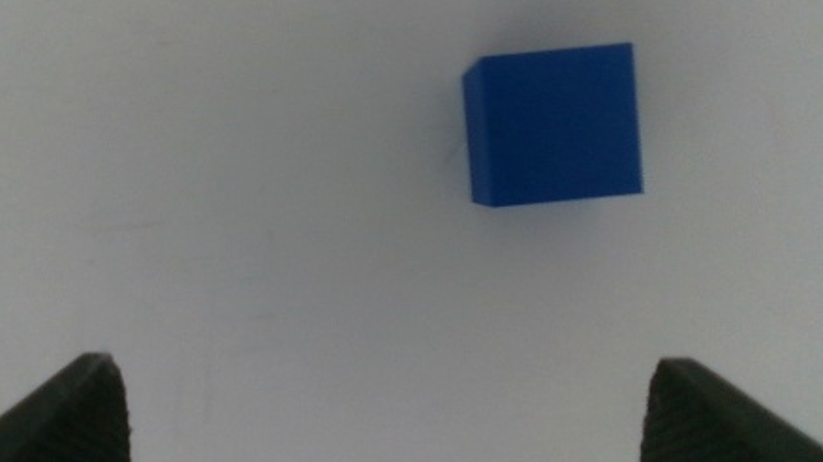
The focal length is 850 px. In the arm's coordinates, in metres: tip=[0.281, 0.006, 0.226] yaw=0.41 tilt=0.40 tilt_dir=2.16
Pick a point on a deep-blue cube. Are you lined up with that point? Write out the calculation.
Deep-blue cube: pixel (549, 98)
Spot straight below the gripper: (399, 293)
Offset right in the picture ~ 0.047 m
Offset up in the picture ~ 0.067 m
Picture right, in the arm's axes = (cos(yaw), sin(yaw)) = (cos(0.41), sin(0.41)) = (0.917, 0.399)
Picture up, in the arm's axes = (-sin(yaw), cos(yaw)) = (-0.399, 0.917)
Move = offset right * picture right + offset up * picture up = 0.047 * (0.917, 0.399) + 0.067 * (-0.399, 0.917) = (0.016, 0.080) m
New position = tip + move = (0.281, 0.006) + (0.016, 0.080) = (0.297, 0.086) m
Length of the move = sqrt(0.016**2 + 0.080**2) = 0.082 m
Lined up (within 0.02 m)? 0.082 >= 0.02, so no
